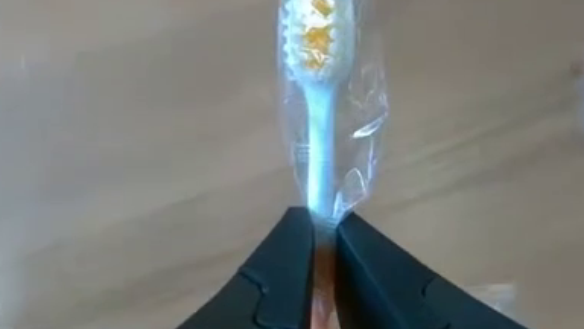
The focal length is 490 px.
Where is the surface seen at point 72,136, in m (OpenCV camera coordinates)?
(-0.056, -0.007, 0.122)

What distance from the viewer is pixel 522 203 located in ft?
0.478

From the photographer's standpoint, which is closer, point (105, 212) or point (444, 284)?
point (444, 284)

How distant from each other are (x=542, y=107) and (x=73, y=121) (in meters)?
0.133

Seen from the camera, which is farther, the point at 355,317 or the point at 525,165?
the point at 525,165

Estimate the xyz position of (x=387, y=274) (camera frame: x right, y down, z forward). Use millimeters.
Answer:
(14, 16, 75)

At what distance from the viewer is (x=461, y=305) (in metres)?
0.066

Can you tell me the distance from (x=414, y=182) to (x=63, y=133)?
0.095 m

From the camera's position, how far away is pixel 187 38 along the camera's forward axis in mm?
130

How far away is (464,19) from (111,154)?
0.107 m

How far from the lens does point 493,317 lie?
0.207 feet

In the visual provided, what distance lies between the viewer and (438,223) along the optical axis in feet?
0.460

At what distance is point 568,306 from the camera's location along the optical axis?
146mm

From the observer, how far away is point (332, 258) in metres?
0.093

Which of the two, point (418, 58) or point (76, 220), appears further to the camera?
point (418, 58)

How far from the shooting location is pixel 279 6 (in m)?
0.135

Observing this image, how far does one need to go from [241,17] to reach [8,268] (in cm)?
8.7
